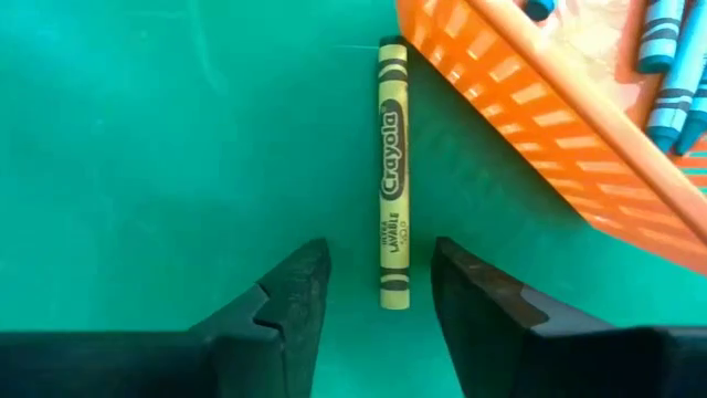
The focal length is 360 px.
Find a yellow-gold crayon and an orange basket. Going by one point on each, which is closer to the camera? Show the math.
Yellow-gold crayon: at (391, 51), depth ≈ 10.4 cm
Orange basket: at (634, 191), depth ≈ 6.7 cm
Compare the depths: 6.7 < 10.4
Closer to the camera: orange basket
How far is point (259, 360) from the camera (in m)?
0.046
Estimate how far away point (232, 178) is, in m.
0.109
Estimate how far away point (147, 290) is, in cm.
10.7
